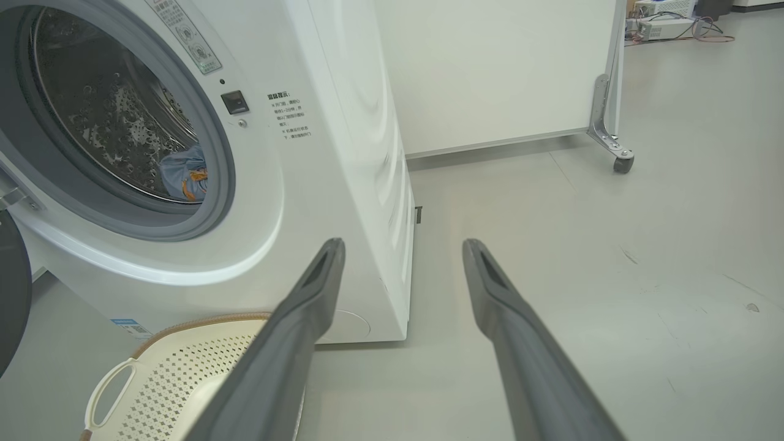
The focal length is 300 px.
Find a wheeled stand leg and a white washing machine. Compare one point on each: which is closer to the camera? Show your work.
Wheeled stand leg: pixel (597, 129), depth ≈ 93.7 cm
White washing machine: pixel (229, 89), depth ≈ 30.1 cm
Comparison: 30.1 < 93.7
Closer: white washing machine
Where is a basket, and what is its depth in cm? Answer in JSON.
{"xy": [184, 362], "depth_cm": 56.0}
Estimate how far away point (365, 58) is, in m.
0.487
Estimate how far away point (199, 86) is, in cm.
30.6
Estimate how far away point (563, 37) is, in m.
0.770
